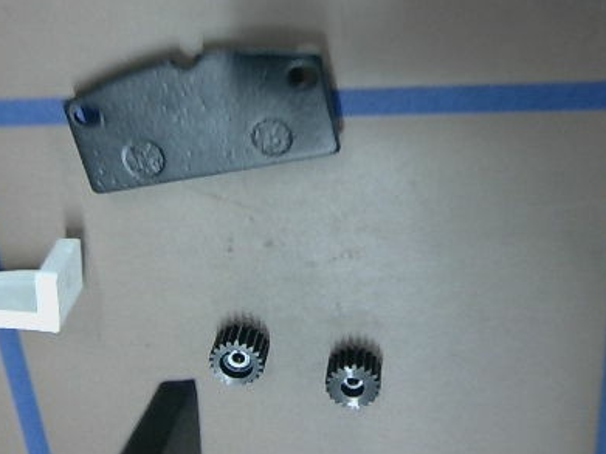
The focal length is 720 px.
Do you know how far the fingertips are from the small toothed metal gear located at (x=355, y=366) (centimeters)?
12 centimeters

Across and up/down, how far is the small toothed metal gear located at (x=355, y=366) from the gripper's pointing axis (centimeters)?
1 centimeter left and 4 centimeters down

